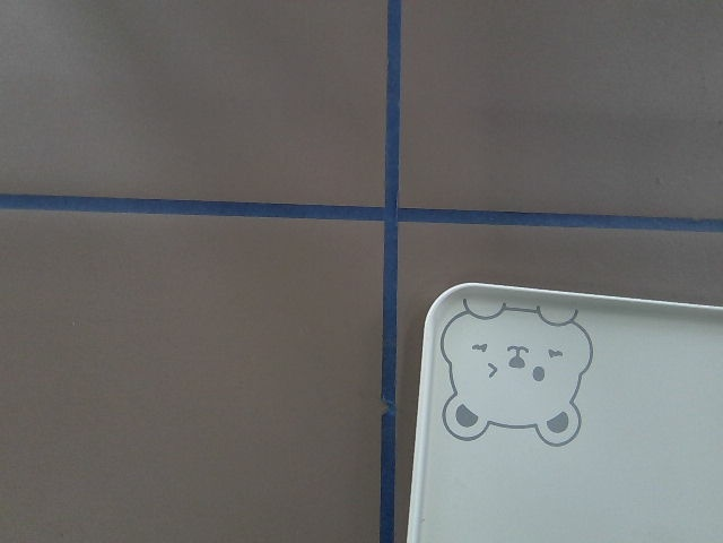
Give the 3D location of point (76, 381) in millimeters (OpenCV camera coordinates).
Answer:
(-191, 72, 350)

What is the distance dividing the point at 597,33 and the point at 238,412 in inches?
15.25

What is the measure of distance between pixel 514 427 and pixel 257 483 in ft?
0.603

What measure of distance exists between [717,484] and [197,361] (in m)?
0.389

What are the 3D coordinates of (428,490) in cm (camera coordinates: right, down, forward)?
(4.6, 14.9, 36.4)

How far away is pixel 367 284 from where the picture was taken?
37.4 cm

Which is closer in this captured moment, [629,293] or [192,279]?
[192,279]

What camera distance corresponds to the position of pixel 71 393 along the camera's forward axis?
1.146 feet

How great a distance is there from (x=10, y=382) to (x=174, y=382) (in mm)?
106

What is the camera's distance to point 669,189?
0.401 metres

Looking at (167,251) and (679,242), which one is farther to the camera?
(679,242)

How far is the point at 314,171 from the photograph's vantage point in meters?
0.375

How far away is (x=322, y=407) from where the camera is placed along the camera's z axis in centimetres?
36.4

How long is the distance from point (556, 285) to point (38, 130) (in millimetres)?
381

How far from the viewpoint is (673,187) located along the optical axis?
401 millimetres

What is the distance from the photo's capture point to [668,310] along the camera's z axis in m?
0.391

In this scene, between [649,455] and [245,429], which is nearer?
[245,429]

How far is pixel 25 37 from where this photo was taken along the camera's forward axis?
36.2cm

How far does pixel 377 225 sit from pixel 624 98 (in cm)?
21.5

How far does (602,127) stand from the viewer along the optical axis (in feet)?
1.308

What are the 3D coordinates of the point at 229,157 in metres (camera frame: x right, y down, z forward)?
(-0.093, -0.082, 0.370)
